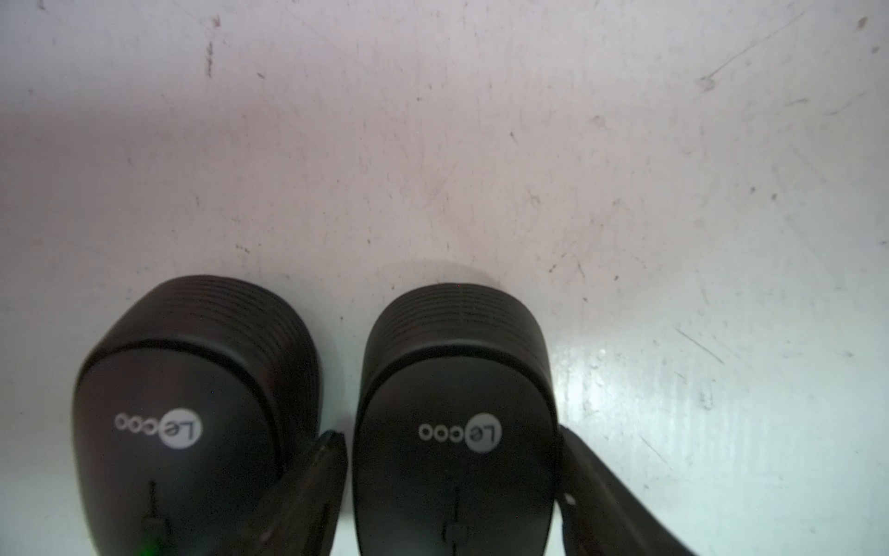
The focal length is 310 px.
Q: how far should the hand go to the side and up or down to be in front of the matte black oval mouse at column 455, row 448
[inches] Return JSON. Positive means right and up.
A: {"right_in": 0.1, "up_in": 0.5}
